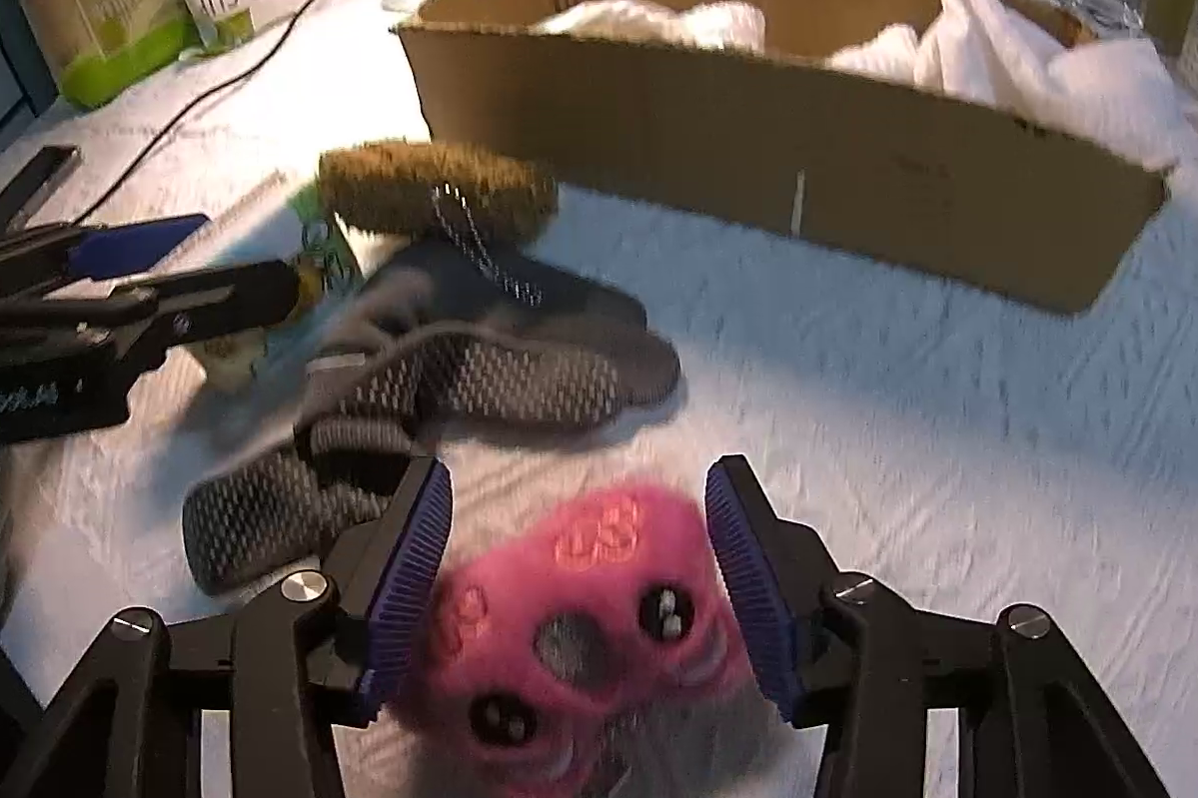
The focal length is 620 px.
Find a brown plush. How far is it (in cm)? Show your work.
Location: (378, 188)
Endpoints: (319, 181), (557, 199)
Apparent size = sqrt((557 - 319)**2 + (199 - 181)**2) = 239 px
True size ~ 7.2 cm
Distance from the camera = focal length * true size / apparent size = 620 * 7.2 / 239 = 18.7 cm
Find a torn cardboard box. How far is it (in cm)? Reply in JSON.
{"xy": [783, 143], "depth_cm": 16.5}
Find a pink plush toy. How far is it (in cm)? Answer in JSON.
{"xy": [595, 616], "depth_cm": 10.1}
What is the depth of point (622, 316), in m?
0.180
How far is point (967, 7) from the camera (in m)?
0.151
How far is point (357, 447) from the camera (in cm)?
13.1
